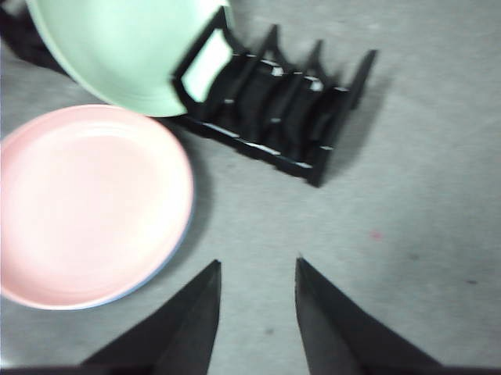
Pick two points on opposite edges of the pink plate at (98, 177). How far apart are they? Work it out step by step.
True size ≈ 19.6 cm
Opposite edges: (97, 105), (97, 305)
Size in pixels = 305 - 105 = 200 px
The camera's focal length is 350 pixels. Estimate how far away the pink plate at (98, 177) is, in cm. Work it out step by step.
Distance = focal length · true size / size in pixels = 350 · 19.6 / 200 = 34.3 cm
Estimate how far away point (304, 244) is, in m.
0.338
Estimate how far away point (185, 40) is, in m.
0.388
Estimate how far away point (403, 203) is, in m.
0.350
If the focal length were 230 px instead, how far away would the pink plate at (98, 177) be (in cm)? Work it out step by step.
Distance = focal length · true size / size in pixels = 230 · 19.6 / 200 = 22.5 cm
